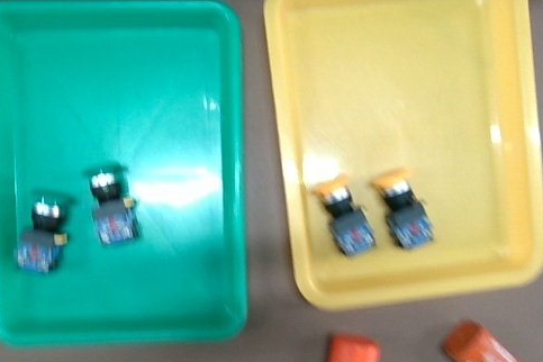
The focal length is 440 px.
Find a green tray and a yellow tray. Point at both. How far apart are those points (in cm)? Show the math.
Green tray: pixel (128, 83), depth ≈ 44.4 cm
Yellow tray: pixel (400, 61), depth ≈ 45.6 cm
Difference in the image plane ≈ 28.4 cm
Depth difference = 45.6 - 44.4 = 1.2 cm
Straight-line distance = sqrt(difference in the image plane^2 + depth difference^2) = sqrt(28.4^2 + 1.2^2) = 28.4 cm
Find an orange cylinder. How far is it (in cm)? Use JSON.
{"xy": [472, 347], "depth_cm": 43.5}
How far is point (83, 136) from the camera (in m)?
0.44
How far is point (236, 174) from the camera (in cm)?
43.1
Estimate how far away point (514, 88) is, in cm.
44.3
